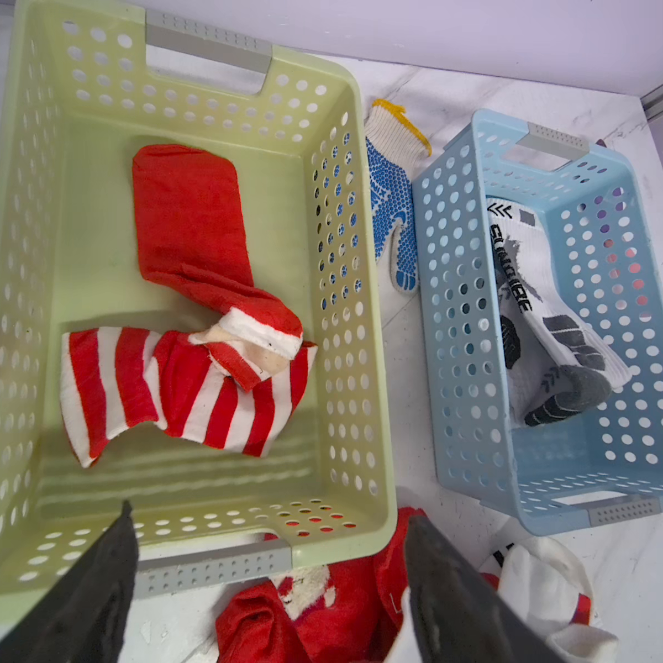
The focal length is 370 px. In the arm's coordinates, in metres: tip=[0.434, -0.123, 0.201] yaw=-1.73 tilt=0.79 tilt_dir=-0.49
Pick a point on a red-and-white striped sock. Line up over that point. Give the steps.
Red-and-white striped sock: at (136, 376)
Going straight down, the gripper lands at: (197, 472)
Offset right in the image ≈ -0.043 m
Offset up in the image ≈ 0.055 m
Image right, in the arm's axes = (cos(yaw), sin(yaw)) = (cos(-1.73), sin(-1.73)) = (-0.159, -0.987)
Image up, in the arm's axes = (-sin(yaw), cos(yaw)) = (0.987, -0.159)
Move = offset right × image right + offset up × image up = -0.043 × (-0.159, -0.987) + 0.055 × (0.987, -0.159) = (0.061, 0.034) m
Goal = tip + move = (0.434, -0.123) + (0.061, 0.034) = (0.495, -0.089) m
Distance to move = √(0.061² + 0.034²) = 0.070 m
Already lined up (within 0.02 m)? 0.070 ≥ 0.02, so no
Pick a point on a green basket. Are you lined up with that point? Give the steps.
Green basket: at (88, 106)
Going straight down, the gripper lands at: (197, 472)
Offset right in the image ≈ -0.093 m
Offset up in the image ≈ 0.239 m
Image right, in the arm's axes = (cos(yaw), sin(yaw)) = (cos(-1.73), sin(-1.73)) = (-0.159, -0.987)
Image up, in the arm's axes = (-sin(yaw), cos(yaw)) = (0.987, -0.159)
Move = offset right × image right + offset up × image up = -0.093 × (-0.159, -0.987) + 0.239 × (0.987, -0.159) = (0.251, 0.054) m
Goal = tip + move = (0.434, -0.123) + (0.251, 0.054) = (0.685, -0.069) m
Distance to move = √(0.251² + 0.054²) = 0.257 m
Lined up (within 0.02 m)? 0.257 ≥ 0.02, so no
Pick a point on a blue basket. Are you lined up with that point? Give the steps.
Blue basket: at (622, 450)
Going straight down, the gripper lands at: (197, 472)
Offset right in the image ≈ 0.397 m
Offset up in the image ≈ 0.009 m
Image right, in the arm's axes = (cos(yaw), sin(yaw)) = (cos(-1.73), sin(-1.73)) = (-0.159, -0.987)
Image up, in the arm's axes = (-sin(yaw), cos(yaw)) = (0.987, -0.159)
Move = offset right × image right + offset up × image up = 0.397 × (-0.159, -0.987) + 0.009 × (0.987, -0.159) = (-0.054, -0.393) m
Goal = tip + move = (0.434, -0.123) + (-0.054, -0.393) = (0.380, -0.516) m
Distance to move = √((-0.054)² + (-0.393)²) = 0.397 m
Lined up (within 0.02 m)? 0.397 ≥ 0.02, so no
